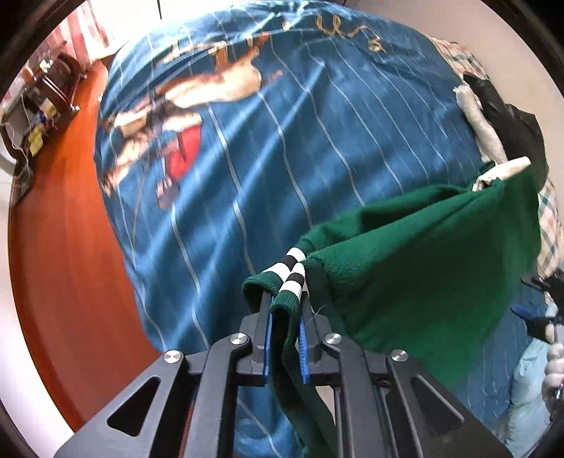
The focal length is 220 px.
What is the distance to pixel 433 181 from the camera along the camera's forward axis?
0.234 m

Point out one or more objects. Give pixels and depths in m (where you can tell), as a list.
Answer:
- green sweater [416,268]
- blue striped bedspread [282,148]: 0.206 m

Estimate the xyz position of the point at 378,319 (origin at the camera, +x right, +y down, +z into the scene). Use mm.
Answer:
(88, 75, 178)

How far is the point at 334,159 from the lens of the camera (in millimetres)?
215

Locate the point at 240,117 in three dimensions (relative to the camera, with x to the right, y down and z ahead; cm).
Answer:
(-4.9, -14.0, 21.8)

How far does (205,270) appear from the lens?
171mm

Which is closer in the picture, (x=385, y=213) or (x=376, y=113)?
(x=385, y=213)

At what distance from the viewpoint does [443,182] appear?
239mm

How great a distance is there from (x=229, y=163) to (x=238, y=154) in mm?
15

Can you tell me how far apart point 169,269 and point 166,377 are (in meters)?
0.135

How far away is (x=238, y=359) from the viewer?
0.071 meters

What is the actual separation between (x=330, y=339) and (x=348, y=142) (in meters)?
0.226

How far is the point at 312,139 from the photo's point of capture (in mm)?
222

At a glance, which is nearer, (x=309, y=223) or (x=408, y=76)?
(x=309, y=223)

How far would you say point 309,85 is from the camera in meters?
0.246

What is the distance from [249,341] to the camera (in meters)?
0.077

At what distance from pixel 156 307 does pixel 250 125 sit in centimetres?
21.1
